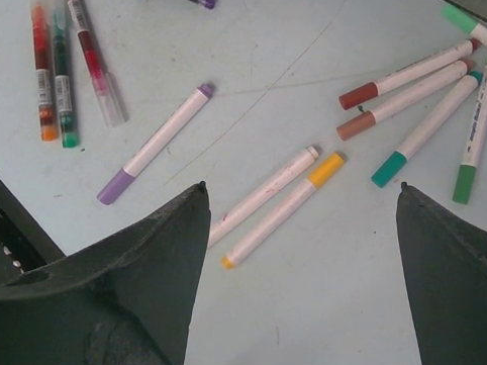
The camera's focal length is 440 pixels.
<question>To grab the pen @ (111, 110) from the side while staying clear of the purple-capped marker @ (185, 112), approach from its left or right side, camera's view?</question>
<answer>Left</answer>
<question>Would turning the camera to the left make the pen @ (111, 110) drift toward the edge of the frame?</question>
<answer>No</answer>
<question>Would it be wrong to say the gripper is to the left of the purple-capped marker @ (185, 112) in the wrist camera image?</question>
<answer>Yes</answer>
